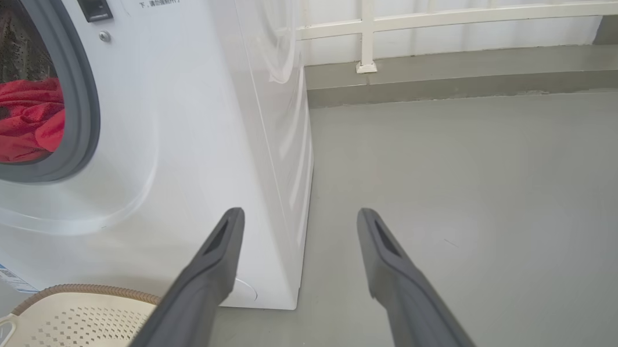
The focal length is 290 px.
- farther object (the spot at (x=401, y=101) | the spot at (x=521, y=159)): The spot at (x=401, y=101)
- nearer to lens (the spot at (x=198, y=167) / the spot at (x=249, y=243)): The spot at (x=198, y=167)
- the spot at (x=515, y=255) z distance from camera: 53.1 cm
- depth to the spot at (x=507, y=199): 63.8 cm
- range to the spot at (x=483, y=26): 111.4 cm
